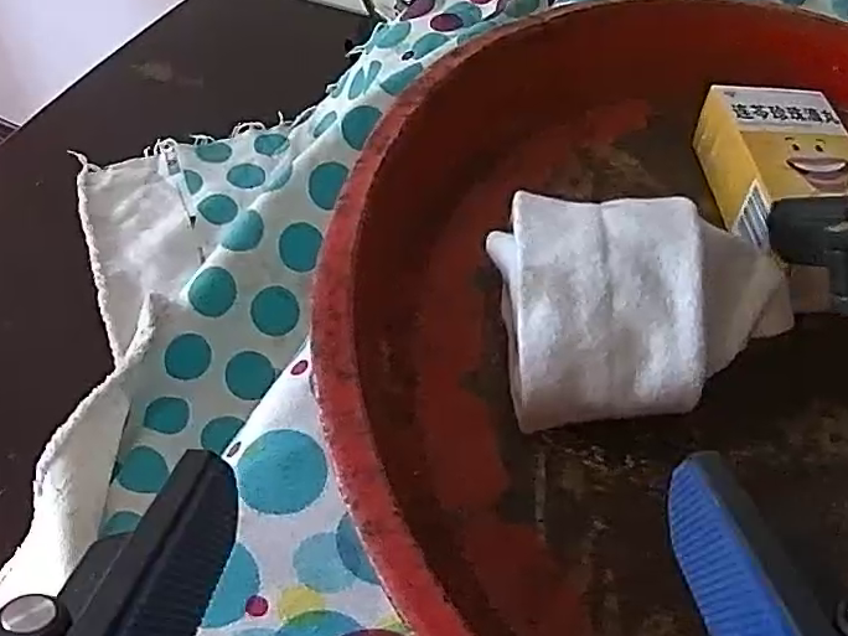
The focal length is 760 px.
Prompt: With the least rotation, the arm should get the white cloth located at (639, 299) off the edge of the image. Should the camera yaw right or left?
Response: left

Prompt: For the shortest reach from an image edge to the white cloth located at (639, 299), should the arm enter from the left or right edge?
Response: right

